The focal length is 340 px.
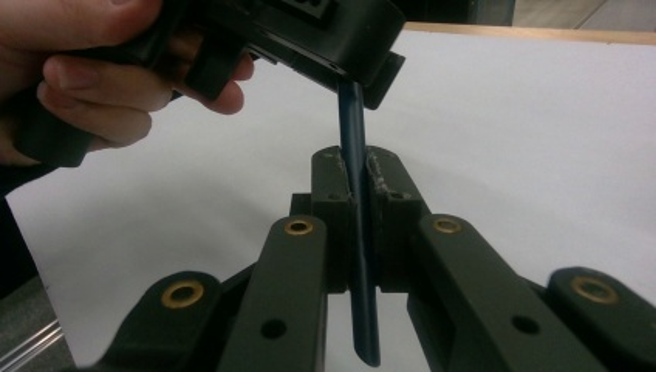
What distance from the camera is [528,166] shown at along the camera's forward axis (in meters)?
0.23

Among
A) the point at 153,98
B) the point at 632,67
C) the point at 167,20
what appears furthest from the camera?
the point at 632,67

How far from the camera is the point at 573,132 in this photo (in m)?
0.24

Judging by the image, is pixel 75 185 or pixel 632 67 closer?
pixel 632 67

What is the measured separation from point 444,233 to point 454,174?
0.584ft

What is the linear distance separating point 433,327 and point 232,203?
212 mm

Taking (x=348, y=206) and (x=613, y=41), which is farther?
(x=613, y=41)

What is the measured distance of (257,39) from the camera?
142 millimetres

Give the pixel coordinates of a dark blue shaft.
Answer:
(355,140)

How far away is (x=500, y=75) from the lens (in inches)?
13.15

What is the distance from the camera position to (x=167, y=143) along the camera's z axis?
14.29 inches

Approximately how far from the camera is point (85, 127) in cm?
14.8

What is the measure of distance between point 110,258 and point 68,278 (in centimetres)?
2.9

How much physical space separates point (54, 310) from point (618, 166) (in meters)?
0.37

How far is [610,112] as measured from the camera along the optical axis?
0.831 feet

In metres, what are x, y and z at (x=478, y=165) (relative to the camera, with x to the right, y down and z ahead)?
(0.107, -0.015, 0.236)

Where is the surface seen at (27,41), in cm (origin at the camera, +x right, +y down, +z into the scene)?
(-11.4, -5.6, 12.8)

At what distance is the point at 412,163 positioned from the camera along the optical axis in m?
0.25
